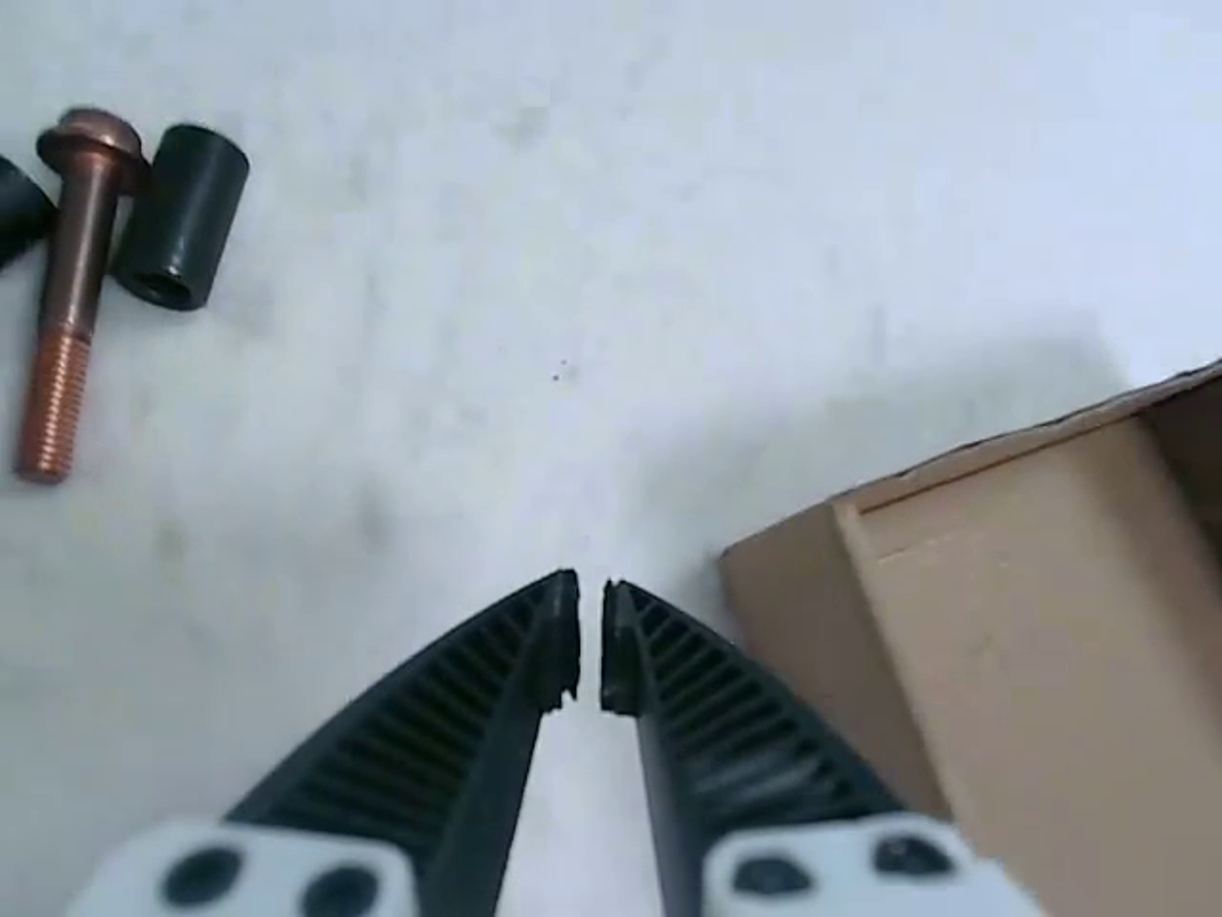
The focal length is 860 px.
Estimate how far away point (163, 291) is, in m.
0.17
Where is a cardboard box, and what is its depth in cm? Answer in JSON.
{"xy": [1032, 633], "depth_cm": 21.1}
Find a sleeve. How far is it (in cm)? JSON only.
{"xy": [182, 214], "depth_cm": 16.7}
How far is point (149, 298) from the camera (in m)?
0.17
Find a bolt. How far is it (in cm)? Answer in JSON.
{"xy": [75, 287], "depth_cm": 16.0}
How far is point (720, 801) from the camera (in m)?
0.09
